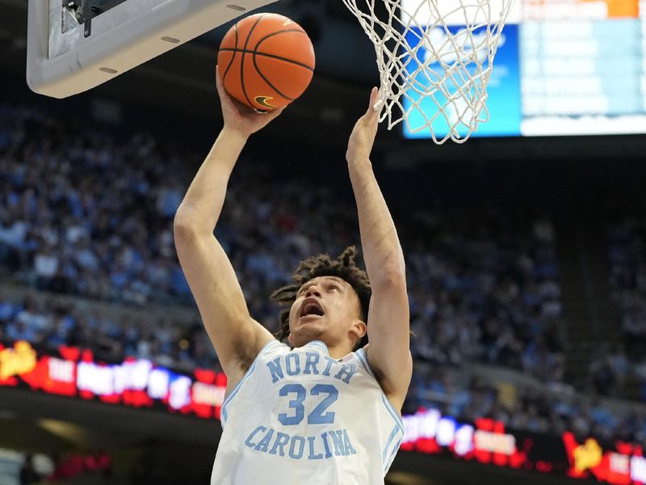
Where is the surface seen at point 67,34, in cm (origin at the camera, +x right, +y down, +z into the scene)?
(-86, -70, 347)

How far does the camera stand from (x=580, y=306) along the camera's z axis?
16094mm

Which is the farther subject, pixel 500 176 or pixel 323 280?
pixel 500 176

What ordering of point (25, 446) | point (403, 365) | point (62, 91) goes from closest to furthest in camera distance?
point (403, 365), point (62, 91), point (25, 446)

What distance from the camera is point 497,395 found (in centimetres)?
1147

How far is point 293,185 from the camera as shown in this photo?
16453 millimetres

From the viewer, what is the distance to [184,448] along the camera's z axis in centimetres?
1173

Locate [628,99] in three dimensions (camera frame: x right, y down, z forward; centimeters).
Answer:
(407, -190, 1374)

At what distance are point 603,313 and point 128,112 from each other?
7803mm

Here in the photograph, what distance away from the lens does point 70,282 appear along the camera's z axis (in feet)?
32.7

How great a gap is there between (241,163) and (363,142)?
13406mm

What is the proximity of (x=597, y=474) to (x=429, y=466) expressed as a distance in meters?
1.74

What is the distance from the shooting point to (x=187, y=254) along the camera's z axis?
9.73 feet

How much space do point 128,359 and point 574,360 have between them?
7771 mm

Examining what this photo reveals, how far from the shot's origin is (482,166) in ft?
55.6

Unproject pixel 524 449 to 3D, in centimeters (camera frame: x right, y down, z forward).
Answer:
(208, 214, 1066)

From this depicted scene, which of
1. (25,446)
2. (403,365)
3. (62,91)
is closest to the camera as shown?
(403,365)

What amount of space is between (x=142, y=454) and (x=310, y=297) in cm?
893

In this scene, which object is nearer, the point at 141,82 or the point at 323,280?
the point at 323,280

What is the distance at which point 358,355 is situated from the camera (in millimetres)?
2922

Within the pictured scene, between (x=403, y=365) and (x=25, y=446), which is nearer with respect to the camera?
(x=403, y=365)

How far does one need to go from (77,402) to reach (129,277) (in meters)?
2.41

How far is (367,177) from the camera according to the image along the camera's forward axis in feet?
9.62
